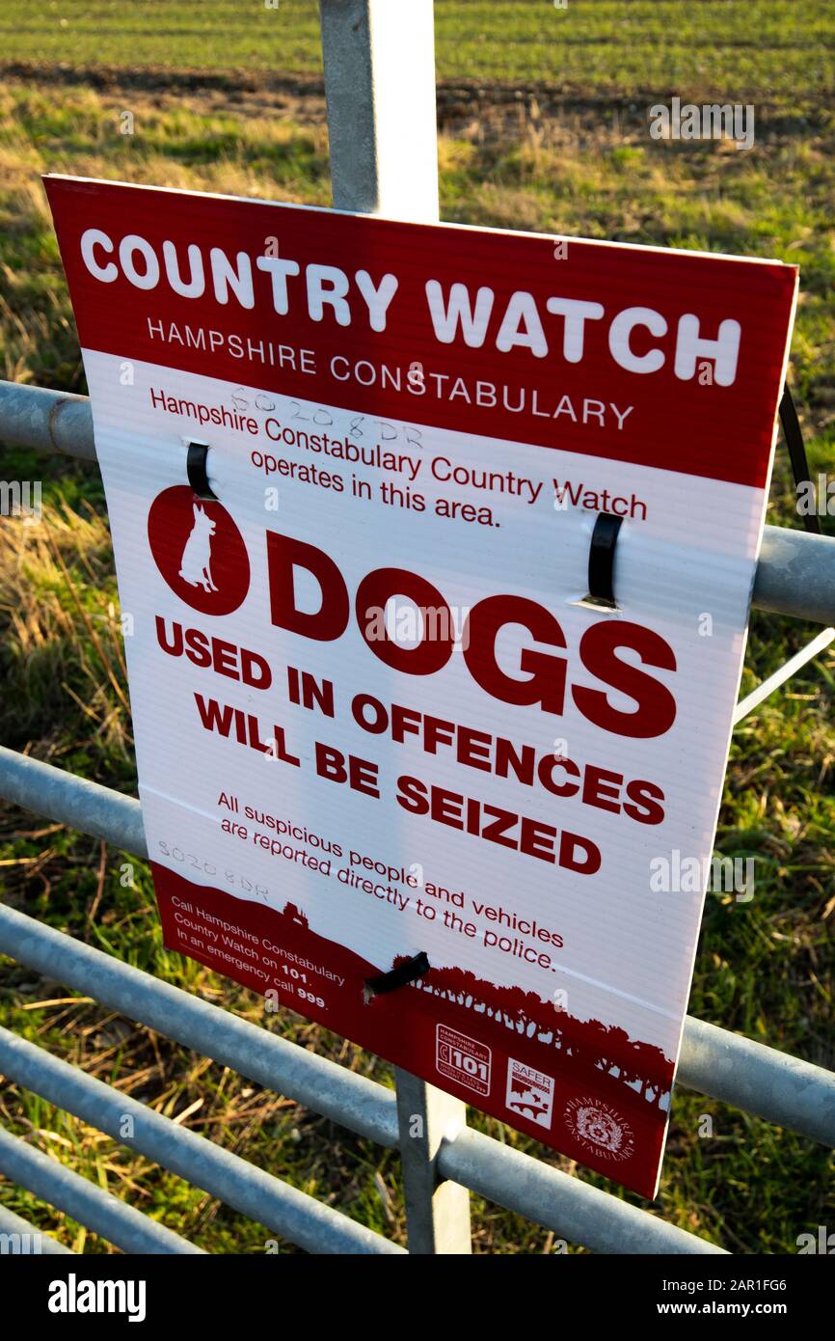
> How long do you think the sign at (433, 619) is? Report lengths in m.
0.43 m end to end.
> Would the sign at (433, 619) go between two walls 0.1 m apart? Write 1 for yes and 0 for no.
0
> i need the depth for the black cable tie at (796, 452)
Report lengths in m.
I'd say 0.81 m.
